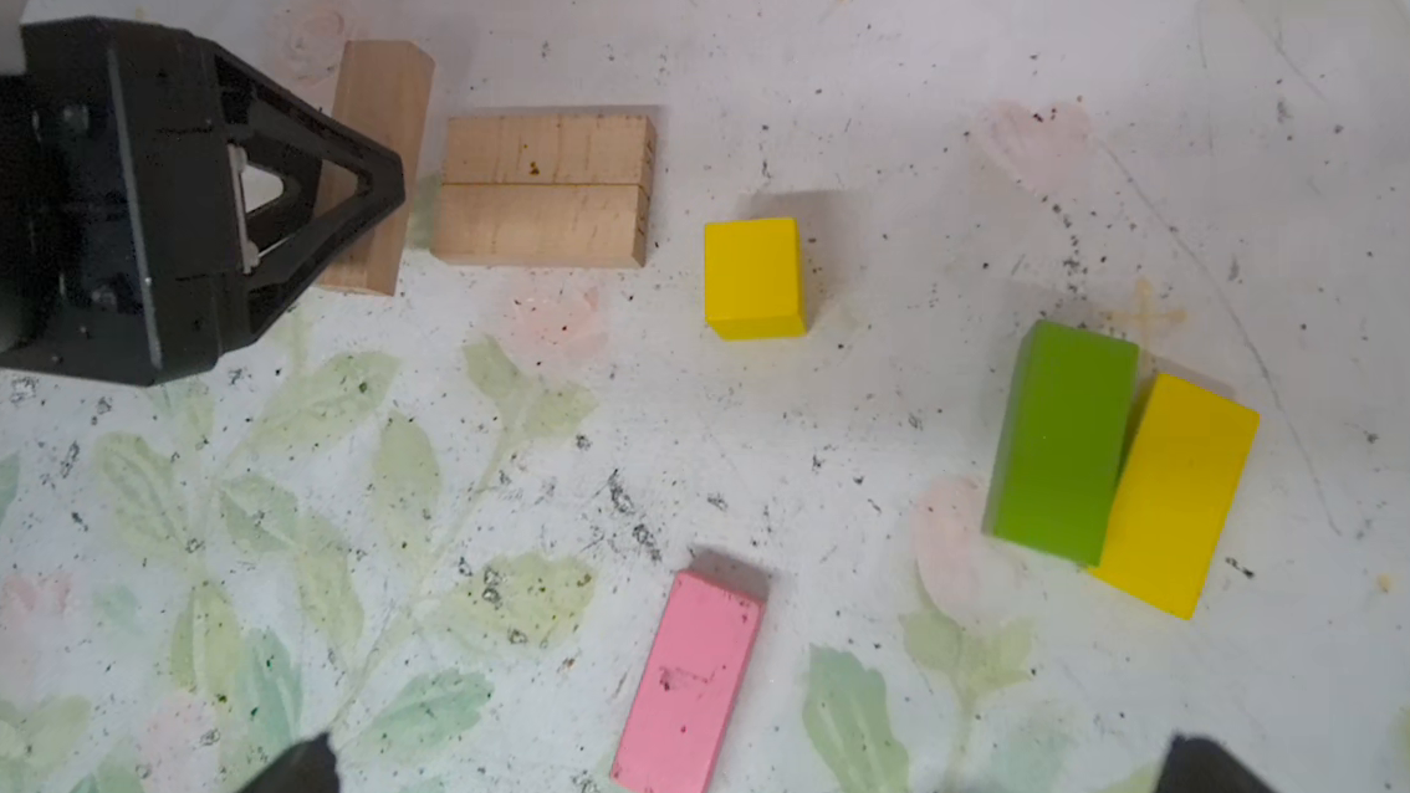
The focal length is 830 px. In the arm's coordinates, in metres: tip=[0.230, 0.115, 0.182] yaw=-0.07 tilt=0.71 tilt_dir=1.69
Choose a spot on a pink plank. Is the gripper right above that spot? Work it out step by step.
Pink plank: pixel (686, 691)
Where the gripper would land: (833, 613)
Gap right in the image ≈ -0.044 m
Gap up in the image ≈ -0.020 m
Image right, in the arm's axes = (cos(yaw), sin(yaw)) = (cos(-0.07), sin(-0.07)) = (0.998, -0.070)
Image up, in the arm's axes = (-sin(yaw), cos(yaw)) = (0.070, 0.998)
Move = gap right * image right + gap up * image up = -0.044 * (0.998, -0.070) + (-0.020) * (0.070, 0.998) = (-0.045, -0.017) m
Goal = tip + move = (0.230, 0.115) + (-0.045, -0.017) = (0.185, 0.098) m
Distance to move = sqrt((-0.045)^2 + (-0.017)^2) = 0.048 m
Lined up (within 0.02 m)? 0.048 >= 0.02, so no
